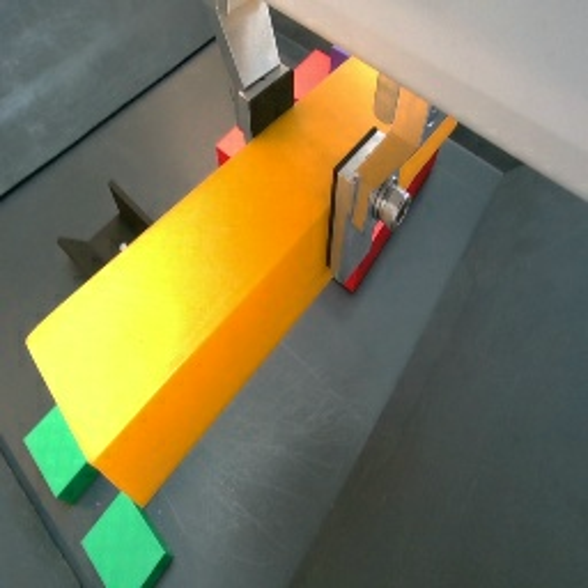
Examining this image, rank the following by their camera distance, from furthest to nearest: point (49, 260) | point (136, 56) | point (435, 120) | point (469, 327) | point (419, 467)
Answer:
point (136, 56) → point (49, 260) → point (469, 327) → point (419, 467) → point (435, 120)

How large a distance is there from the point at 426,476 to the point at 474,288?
198 millimetres

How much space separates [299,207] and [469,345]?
29.5 centimetres

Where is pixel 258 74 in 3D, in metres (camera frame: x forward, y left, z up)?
(0.146, 0.012, 0.067)

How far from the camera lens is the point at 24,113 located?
0.514 m

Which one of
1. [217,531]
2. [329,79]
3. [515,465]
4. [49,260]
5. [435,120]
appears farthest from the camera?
[49,260]

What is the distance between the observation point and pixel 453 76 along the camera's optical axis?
0.061 m

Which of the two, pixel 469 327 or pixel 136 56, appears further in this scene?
pixel 136 56

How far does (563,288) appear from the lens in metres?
0.329

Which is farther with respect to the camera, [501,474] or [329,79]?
[501,474]

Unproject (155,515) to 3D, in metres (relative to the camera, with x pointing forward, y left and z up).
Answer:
(0.345, 0.128, -0.162)

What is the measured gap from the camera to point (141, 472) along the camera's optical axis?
0.110 metres

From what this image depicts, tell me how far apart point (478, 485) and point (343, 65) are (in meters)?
0.231

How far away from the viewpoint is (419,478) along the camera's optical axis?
0.292 metres

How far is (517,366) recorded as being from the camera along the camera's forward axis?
11.98 inches

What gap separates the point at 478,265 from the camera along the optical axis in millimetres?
435

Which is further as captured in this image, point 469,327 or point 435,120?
point 469,327

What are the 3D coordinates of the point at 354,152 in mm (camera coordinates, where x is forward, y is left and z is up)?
(126, -24, 37)

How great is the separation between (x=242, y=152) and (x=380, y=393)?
31.0cm

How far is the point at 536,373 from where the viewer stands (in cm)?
28.8

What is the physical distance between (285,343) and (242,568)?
7.04 inches

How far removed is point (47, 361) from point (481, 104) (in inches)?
4.70

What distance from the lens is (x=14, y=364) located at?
40.6cm
